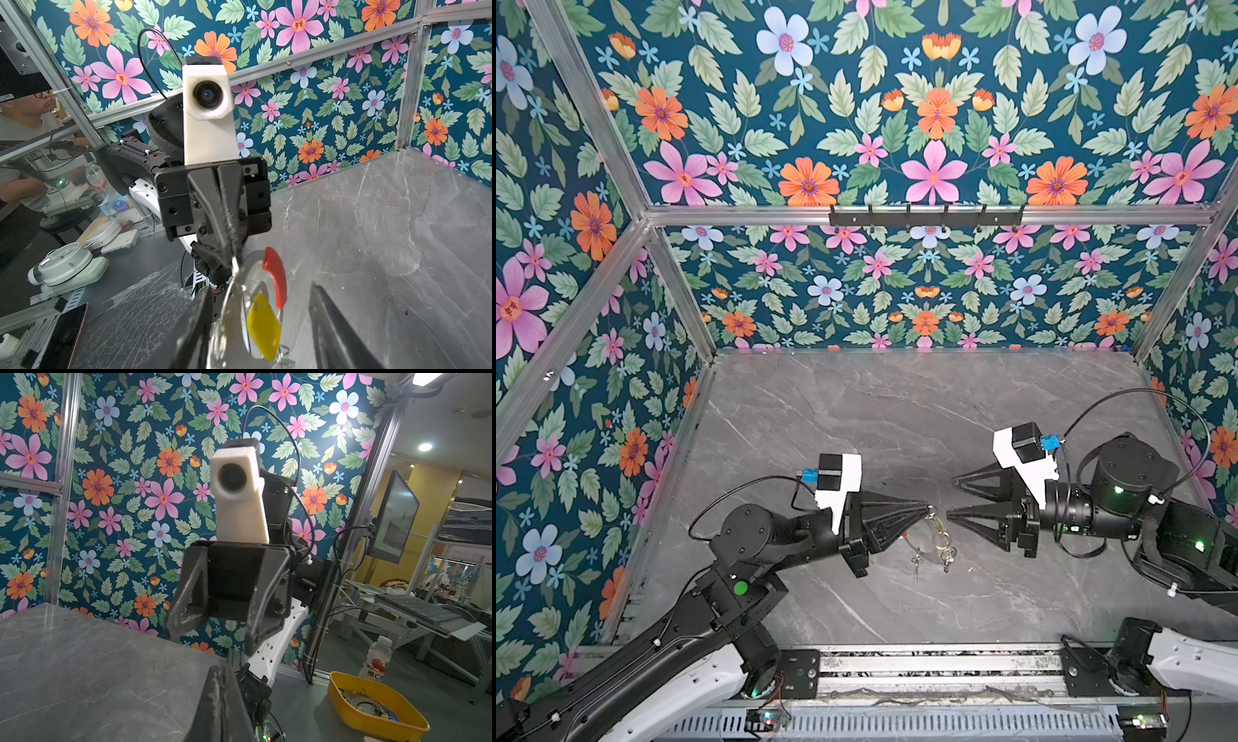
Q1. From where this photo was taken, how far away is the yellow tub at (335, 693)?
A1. Close to 25.7 in.

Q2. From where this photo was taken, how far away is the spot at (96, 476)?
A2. Close to 26.8 in.

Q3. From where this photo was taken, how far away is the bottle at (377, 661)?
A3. Close to 31.1 in.

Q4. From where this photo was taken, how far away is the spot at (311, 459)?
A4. Close to 27.3 in.

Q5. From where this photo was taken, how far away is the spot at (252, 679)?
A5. Close to 17.3 in.

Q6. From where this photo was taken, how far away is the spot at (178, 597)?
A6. Close to 5.5 in.

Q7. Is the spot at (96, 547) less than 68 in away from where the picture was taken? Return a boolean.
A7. true

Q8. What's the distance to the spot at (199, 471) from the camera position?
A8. Estimated at 27.1 in.

